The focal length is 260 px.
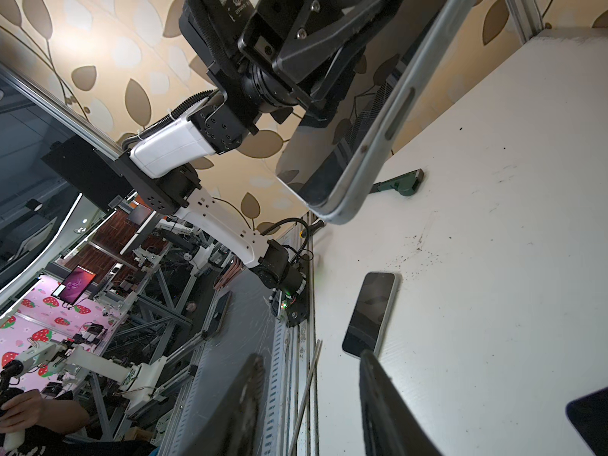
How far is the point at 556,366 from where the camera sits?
0.253 meters

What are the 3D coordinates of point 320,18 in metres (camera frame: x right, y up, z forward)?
(0.012, 0.136, 0.173)

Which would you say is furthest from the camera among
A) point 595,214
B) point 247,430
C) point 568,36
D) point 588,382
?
point 568,36

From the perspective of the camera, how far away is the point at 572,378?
24.1cm

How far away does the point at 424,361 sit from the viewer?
13.75 inches

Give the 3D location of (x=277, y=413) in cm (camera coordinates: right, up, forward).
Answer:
(-4.8, -32.3, 48.4)

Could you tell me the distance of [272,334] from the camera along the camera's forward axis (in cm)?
64.2

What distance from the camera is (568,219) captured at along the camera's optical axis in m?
0.316

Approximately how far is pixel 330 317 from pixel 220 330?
19.62 inches

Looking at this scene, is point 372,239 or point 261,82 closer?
point 261,82

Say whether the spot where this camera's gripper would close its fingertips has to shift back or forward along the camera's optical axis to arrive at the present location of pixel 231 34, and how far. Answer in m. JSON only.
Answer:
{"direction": "forward", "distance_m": 0.138}

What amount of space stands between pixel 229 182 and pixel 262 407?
2.007ft

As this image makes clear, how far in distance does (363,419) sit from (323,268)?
0.563m

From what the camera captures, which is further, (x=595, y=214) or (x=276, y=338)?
(x=276, y=338)

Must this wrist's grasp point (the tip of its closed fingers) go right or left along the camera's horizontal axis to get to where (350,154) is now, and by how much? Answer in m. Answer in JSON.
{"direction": "right", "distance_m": 0.019}

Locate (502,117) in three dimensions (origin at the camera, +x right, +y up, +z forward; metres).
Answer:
(0.398, 0.208, 0.498)

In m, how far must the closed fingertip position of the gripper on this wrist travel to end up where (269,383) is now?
0.525

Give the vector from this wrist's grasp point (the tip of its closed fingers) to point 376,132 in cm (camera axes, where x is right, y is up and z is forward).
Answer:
(2.8, 8.5, 0.7)

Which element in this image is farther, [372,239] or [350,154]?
[372,239]

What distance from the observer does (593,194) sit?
311 mm

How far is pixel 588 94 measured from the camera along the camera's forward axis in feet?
1.288

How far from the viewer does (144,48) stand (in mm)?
651

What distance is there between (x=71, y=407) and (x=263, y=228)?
2.857 ft

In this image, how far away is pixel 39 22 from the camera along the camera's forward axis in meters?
0.629

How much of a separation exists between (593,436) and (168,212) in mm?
597

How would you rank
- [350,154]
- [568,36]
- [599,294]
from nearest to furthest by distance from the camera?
[350,154] < [599,294] < [568,36]

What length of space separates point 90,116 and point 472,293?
3.351ft
